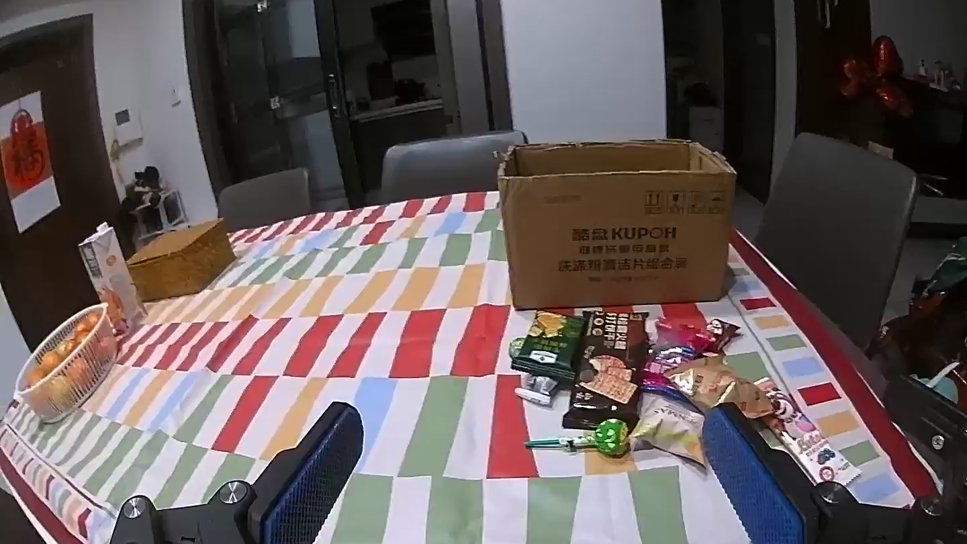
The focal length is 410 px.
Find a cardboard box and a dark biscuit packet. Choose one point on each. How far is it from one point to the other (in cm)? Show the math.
Cardboard box: at (632, 221), depth ≈ 38.1 cm
Dark biscuit packet: at (613, 336), depth ≈ 34.9 cm
Offset across the image ≈ 10.8 cm
Depth offset = 38.1 - 34.9 = 3.2 cm
Total distance = sqrt(offset across the image^2 + depth offset^2) = sqrt(10.8^2 + 3.2^2) = 11.3 cm
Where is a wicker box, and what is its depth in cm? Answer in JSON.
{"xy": [185, 260], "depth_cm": 55.5}
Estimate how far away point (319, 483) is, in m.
0.078
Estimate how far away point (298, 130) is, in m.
1.584
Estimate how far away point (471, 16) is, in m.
1.357
